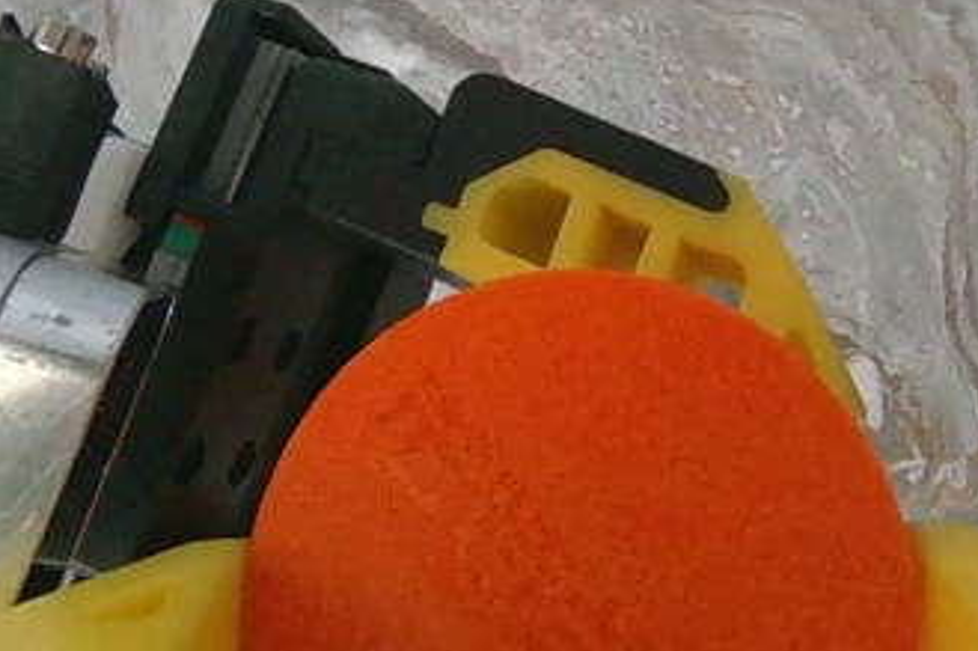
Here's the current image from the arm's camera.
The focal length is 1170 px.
> What is the depth value of the round orange cap @ (x=581, y=581)?
Around 3.2 in
> to point at the round orange cap @ (x=581, y=581) how must the gripper move in left right and up down
Left by 0.0 in, then up by 0.4 in
